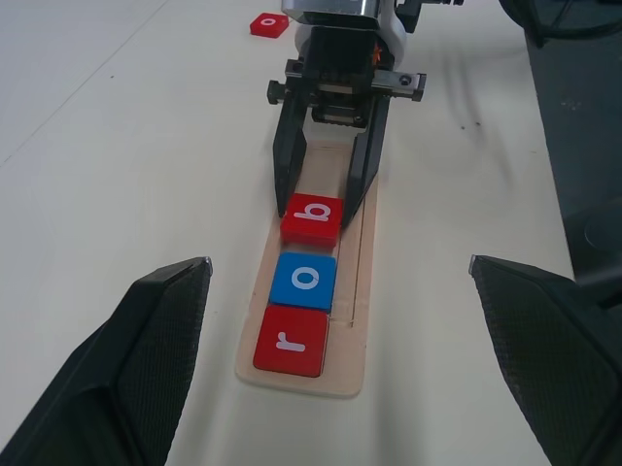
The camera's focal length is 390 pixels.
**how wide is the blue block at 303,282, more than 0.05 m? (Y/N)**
N

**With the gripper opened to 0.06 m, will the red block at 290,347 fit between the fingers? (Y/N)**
Y

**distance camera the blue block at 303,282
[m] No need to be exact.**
0.21 m

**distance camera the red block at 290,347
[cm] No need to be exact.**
19 cm

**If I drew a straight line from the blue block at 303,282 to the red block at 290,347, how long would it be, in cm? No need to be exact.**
4 cm

